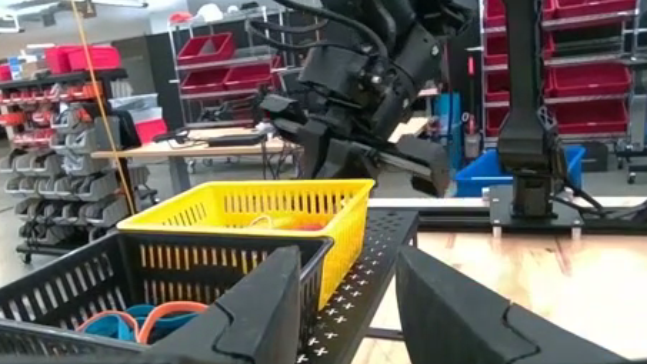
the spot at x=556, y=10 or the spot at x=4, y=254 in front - The spot at x=4, y=254.
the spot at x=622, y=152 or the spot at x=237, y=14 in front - The spot at x=622, y=152.
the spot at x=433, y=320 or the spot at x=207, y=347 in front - The spot at x=207, y=347.
